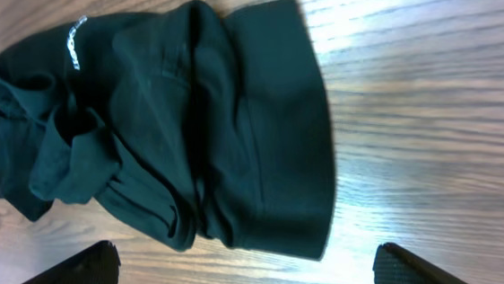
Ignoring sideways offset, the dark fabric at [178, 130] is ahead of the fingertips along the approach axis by 3.9 inches.
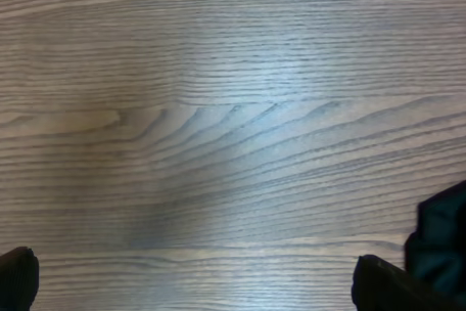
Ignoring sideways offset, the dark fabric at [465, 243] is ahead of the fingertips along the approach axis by 6.1 inches.
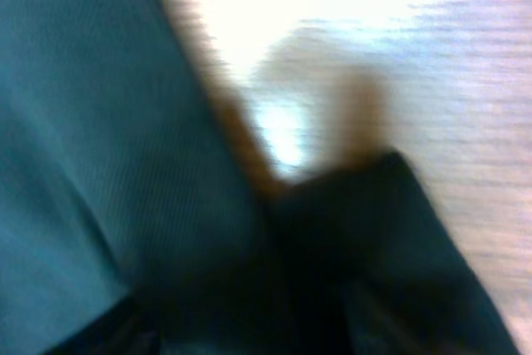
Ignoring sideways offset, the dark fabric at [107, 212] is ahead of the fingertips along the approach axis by 0.3 inches.
